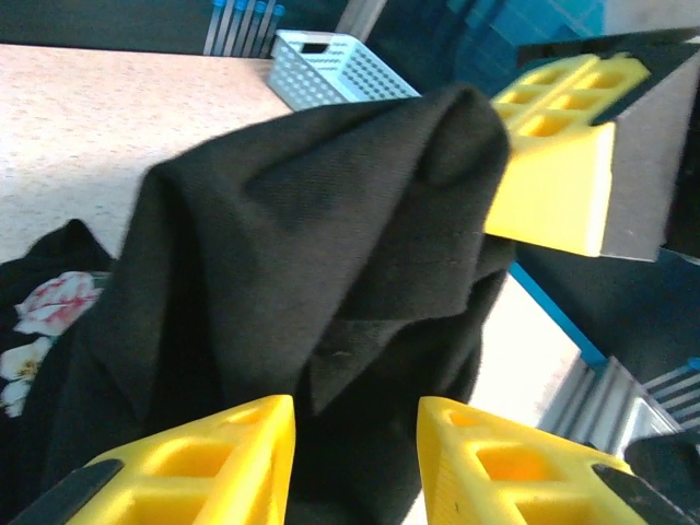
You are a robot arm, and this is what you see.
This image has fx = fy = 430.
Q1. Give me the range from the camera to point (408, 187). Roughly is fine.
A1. About 106 mm.

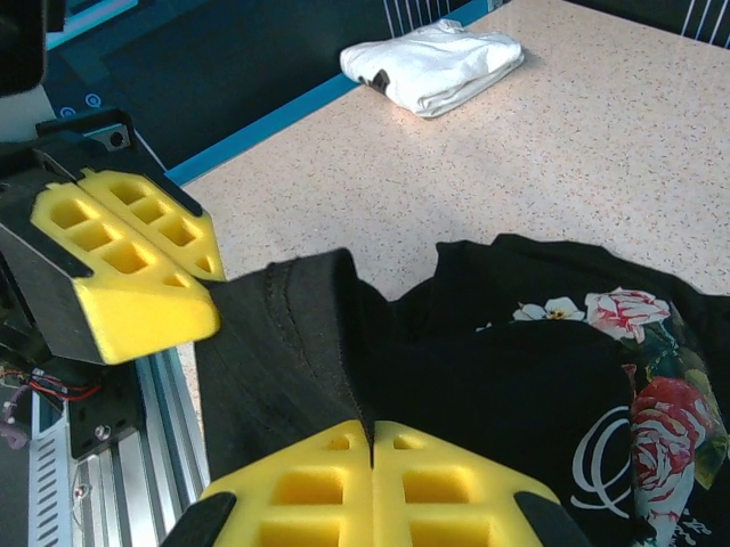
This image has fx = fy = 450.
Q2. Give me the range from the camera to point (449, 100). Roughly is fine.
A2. About 560 mm.

